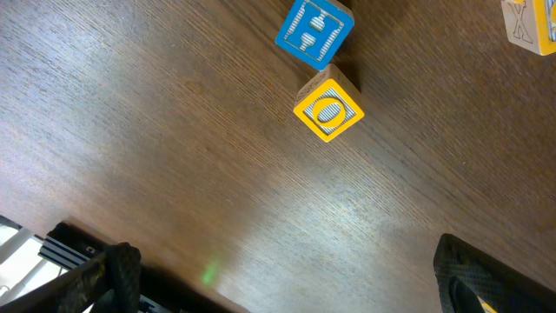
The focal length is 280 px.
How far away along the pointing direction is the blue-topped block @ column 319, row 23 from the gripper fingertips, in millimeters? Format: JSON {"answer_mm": 81}
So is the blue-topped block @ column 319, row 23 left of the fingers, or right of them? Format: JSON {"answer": "right"}
